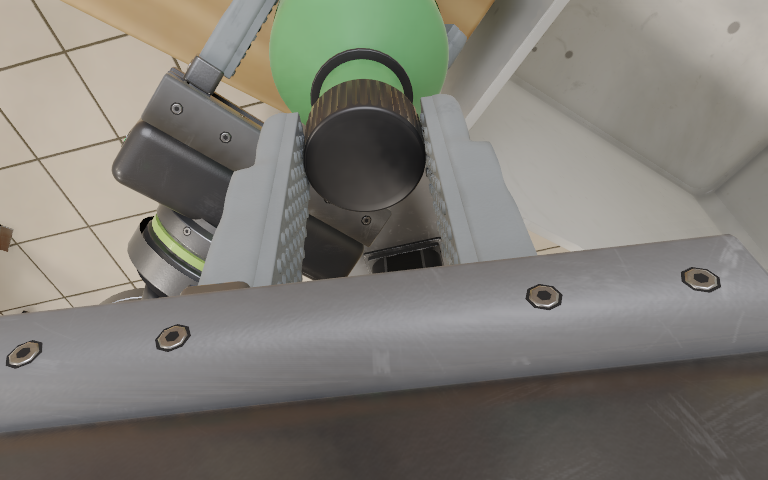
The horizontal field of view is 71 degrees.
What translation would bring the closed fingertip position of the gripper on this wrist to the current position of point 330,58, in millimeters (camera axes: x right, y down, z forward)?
(-11, -26, 9)

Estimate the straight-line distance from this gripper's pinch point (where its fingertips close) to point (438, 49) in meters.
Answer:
0.055

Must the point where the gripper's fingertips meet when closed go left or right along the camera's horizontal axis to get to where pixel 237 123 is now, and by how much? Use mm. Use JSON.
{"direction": "left", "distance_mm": 53}

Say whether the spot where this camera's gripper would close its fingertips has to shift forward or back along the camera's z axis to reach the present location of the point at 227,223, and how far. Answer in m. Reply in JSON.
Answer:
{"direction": "back", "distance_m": 0.046}

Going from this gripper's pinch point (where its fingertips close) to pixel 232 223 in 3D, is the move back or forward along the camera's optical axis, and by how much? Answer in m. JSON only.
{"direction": "back", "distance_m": 0.046}

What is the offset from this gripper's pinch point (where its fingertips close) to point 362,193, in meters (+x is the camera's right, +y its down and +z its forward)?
(0.000, 0.018, -0.007)

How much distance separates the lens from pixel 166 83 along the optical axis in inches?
8.05

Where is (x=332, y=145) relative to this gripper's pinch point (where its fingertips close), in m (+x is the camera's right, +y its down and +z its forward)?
(-0.008, 0.006, -0.017)

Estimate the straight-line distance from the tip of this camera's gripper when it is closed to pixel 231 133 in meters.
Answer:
0.080

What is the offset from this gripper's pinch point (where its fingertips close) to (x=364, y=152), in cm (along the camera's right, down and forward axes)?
(0.1, 0.8, -1.5)

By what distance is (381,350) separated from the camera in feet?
0.224

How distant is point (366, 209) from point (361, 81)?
0.036 m

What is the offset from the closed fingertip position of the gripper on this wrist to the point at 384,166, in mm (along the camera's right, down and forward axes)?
(6, 11, -12)

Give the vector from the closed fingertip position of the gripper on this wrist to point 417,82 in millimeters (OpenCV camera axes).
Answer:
(18, -23, 27)

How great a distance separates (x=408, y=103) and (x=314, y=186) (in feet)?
0.116

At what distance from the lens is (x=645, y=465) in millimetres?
53

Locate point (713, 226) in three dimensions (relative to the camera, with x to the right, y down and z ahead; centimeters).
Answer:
(45.5, -1.9, 74.7)

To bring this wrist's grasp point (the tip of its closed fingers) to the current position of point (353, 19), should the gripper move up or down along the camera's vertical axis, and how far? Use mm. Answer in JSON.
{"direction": "up", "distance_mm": 40}

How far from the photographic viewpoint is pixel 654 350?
6.4 centimetres

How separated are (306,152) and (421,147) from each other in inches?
1.22
